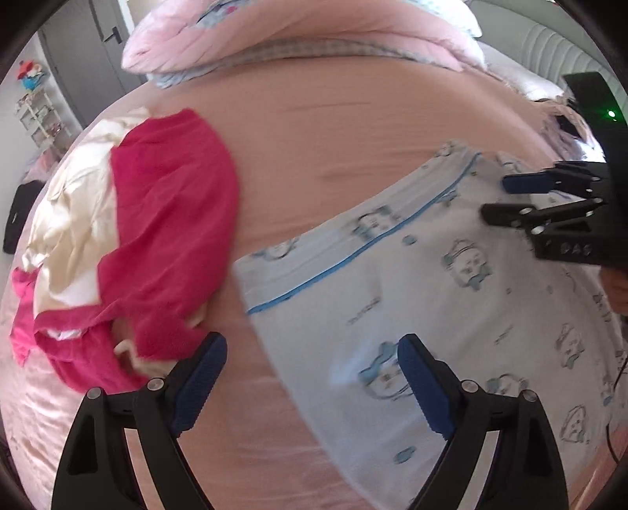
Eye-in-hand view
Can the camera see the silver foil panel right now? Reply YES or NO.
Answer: NO
